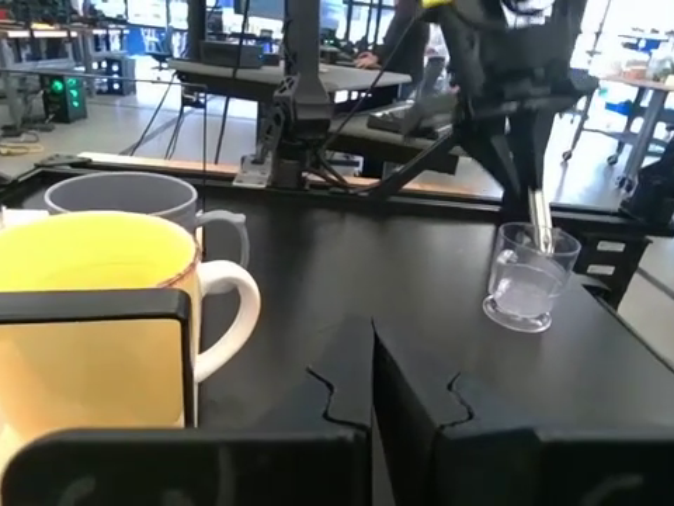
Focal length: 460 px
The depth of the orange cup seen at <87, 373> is 0.16 m.
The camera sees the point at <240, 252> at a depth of 0.52 m.
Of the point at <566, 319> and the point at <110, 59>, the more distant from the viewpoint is the point at <110, 59>.
